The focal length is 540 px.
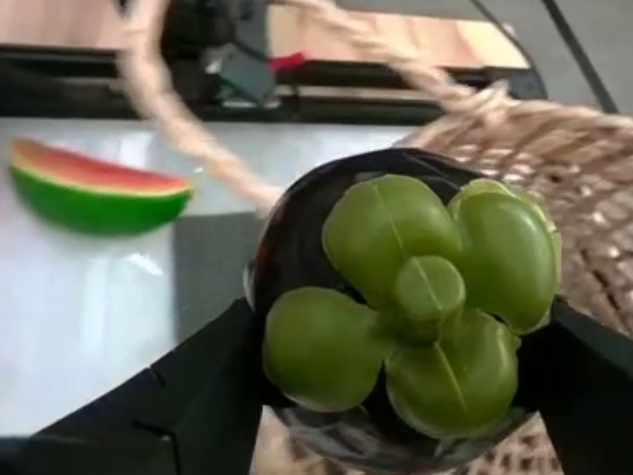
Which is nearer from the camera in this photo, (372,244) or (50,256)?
(372,244)

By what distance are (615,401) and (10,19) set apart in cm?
68.0

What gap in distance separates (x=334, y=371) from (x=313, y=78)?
21.26 inches

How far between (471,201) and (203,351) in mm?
49

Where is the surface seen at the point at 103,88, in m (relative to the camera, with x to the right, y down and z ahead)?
(-0.202, -0.143, 0.533)

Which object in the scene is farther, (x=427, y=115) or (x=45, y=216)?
(x=427, y=115)

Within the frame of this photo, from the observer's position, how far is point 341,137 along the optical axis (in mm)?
557

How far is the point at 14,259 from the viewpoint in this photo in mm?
434

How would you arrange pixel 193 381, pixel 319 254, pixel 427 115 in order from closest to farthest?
pixel 193 381, pixel 319 254, pixel 427 115

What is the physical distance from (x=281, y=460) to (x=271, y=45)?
0.503m

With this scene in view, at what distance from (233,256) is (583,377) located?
399 millimetres

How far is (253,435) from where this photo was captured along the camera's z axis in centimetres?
8.9

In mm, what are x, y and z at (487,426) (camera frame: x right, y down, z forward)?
(27, 30, 84)

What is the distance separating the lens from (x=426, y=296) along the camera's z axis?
7.9cm

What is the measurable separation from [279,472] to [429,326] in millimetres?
149

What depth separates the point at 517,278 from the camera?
8.5 centimetres

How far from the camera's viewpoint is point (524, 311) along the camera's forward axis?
0.086 metres

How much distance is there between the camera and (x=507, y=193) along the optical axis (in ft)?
0.297

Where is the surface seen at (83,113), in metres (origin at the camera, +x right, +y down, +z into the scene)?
(-0.216, -0.116, 0.522)

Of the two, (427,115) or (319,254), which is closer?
(319,254)

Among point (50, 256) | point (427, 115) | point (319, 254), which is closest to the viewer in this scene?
point (319, 254)

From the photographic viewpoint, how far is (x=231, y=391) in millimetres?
78

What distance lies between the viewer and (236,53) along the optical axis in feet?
1.758
